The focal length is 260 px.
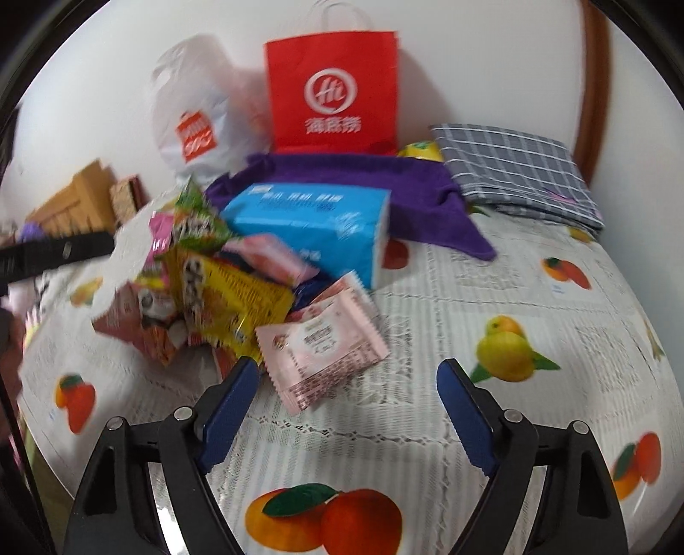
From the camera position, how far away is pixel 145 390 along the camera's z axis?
0.487ft

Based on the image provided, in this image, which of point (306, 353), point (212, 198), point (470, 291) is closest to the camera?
point (306, 353)

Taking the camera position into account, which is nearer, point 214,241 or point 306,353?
point 306,353

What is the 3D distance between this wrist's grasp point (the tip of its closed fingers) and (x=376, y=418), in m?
0.04

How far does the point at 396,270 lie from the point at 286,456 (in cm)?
18.1

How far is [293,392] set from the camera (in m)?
0.14

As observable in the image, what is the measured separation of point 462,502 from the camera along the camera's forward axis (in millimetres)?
100

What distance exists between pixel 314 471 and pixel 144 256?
0.34 m

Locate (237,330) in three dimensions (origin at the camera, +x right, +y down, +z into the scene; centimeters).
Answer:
(-6.1, 2.2, 13.7)

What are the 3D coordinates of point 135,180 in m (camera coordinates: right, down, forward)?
(-0.693, -0.361, 0.597)

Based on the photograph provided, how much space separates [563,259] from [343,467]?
0.34 m

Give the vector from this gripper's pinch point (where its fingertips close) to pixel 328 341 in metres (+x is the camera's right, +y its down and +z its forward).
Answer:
(-0.012, -0.006, 0.026)

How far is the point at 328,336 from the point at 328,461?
7.5 cm

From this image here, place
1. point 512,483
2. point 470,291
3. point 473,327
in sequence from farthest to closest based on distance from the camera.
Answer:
point 470,291
point 473,327
point 512,483

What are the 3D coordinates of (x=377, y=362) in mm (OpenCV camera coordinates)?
(21, 48, 172)

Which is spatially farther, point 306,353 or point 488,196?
point 488,196

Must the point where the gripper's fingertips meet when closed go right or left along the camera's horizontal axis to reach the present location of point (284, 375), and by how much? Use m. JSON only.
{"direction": "left", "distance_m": 0.036}

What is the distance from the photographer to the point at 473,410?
0.07 metres

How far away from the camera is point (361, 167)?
1.392 feet

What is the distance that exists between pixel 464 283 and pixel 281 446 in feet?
0.66

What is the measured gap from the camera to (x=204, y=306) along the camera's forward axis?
0.443 ft

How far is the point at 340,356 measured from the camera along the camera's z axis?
15.5 cm

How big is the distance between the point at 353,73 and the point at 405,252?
1.066ft

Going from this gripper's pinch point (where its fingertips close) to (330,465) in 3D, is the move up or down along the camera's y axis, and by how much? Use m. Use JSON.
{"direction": "down", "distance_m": 0.061}

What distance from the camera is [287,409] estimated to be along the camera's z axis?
5.33 inches

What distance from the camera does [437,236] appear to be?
0.877 ft

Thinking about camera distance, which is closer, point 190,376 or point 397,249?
point 190,376
